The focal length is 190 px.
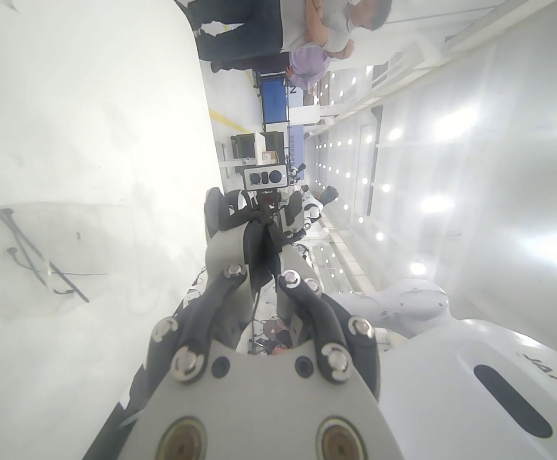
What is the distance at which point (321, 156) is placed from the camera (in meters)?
6.789

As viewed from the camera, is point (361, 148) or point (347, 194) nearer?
point (361, 148)

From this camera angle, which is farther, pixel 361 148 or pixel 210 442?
pixel 361 148

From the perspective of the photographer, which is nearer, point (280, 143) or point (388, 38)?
point (280, 143)

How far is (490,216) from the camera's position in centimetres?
325.4

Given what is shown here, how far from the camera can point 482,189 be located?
333.4 centimetres

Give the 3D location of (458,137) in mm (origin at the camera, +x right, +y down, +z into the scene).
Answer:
(3553, -1693, 3628)

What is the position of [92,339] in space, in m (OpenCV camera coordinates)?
(-0.204, 0.129, 0.225)

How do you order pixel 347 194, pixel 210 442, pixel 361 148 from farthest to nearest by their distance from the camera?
pixel 347 194 → pixel 361 148 → pixel 210 442

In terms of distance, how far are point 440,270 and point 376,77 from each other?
4.837 metres

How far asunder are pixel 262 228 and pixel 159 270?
29.7 centimetres

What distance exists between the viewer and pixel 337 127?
21.275 feet

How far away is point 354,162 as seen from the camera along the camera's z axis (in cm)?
636.8

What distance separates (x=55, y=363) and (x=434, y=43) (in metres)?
6.031

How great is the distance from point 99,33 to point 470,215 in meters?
5.062

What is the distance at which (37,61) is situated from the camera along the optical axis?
0.617ft

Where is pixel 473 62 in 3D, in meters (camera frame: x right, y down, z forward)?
(3.576, -2.882, 3.369)

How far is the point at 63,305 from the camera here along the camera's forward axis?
0.654 feet

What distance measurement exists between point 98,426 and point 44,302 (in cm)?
16.4

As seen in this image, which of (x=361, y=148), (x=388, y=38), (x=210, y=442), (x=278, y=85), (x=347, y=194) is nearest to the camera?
(x=210, y=442)

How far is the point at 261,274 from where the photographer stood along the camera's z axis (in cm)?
12.0

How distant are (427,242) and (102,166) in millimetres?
5477

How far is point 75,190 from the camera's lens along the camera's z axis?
0.711ft
